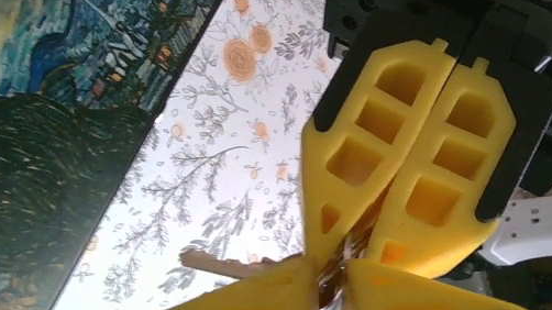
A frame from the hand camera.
Operator: displacement to the tiny padlock near [330, 280], fingertip origin, gripper axes
In centimetres, please.
Robot: left 0.2 cm, down 0.4 cm, forward 0.2 cm
